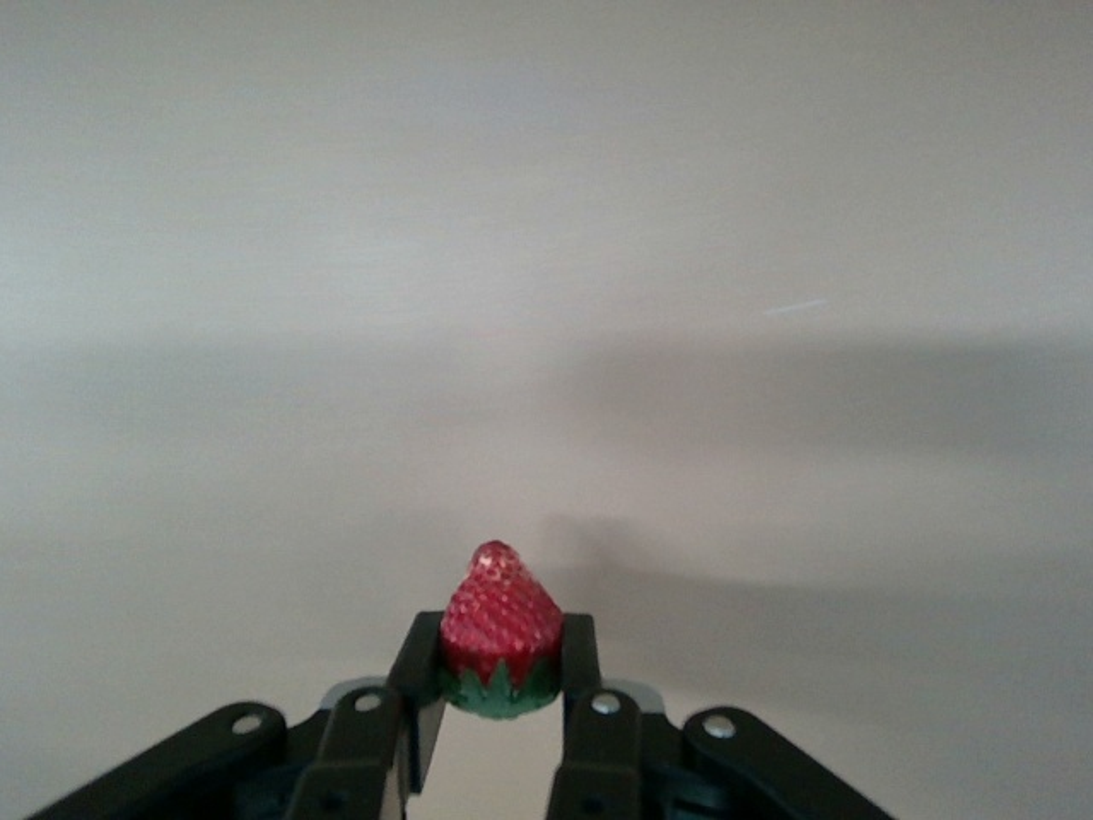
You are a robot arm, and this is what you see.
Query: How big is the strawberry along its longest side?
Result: Approximately 3.8 cm
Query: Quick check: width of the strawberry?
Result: Approximately 2.6 cm
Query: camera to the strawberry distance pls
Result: Approximately 13.9 cm
